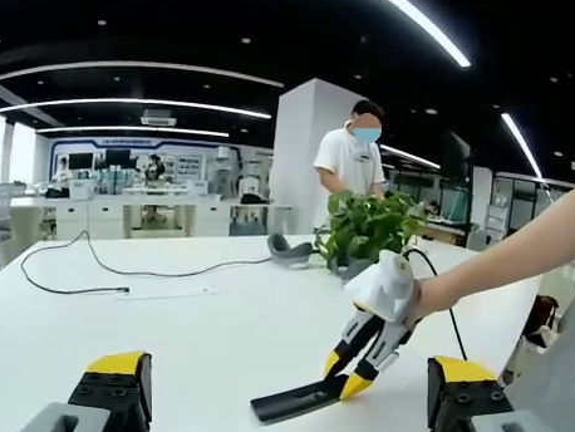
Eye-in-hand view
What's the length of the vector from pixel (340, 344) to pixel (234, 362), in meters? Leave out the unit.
0.17

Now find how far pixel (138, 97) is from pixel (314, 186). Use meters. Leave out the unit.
3.43

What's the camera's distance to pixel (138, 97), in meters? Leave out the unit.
3.74

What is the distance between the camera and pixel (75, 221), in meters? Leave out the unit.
1.92

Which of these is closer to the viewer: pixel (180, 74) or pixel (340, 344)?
pixel (340, 344)

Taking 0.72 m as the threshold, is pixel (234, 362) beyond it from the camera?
No

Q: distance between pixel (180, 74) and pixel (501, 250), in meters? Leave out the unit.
4.13

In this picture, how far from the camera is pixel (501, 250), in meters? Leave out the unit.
0.24

